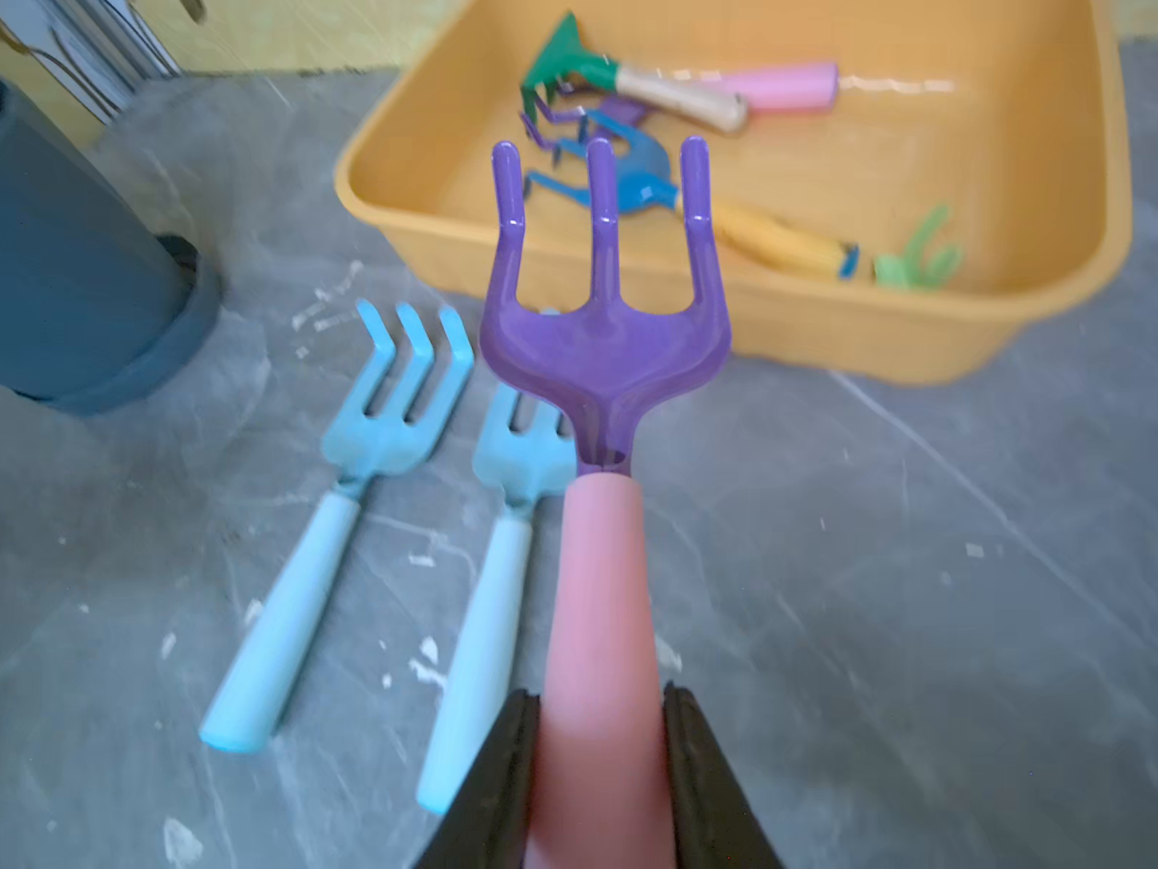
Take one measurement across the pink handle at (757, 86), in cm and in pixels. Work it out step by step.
Physical span ≈ 7.9 cm
Edge pixels: (710, 86), (837, 86)
Span in pixels = 837 − 710 = 127 px
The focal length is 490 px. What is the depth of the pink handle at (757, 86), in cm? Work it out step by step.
Distance = focal length × physical span / span in pixels = 490 × 7.9 / 127 = 30.5 cm
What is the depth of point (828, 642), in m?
0.20
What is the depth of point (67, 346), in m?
0.27
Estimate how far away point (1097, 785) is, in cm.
16.5
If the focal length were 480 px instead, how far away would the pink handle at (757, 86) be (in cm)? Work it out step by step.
Distance = focal length × physical span / span in pixels = 480 × 7.9 / 127 = 29.9 cm
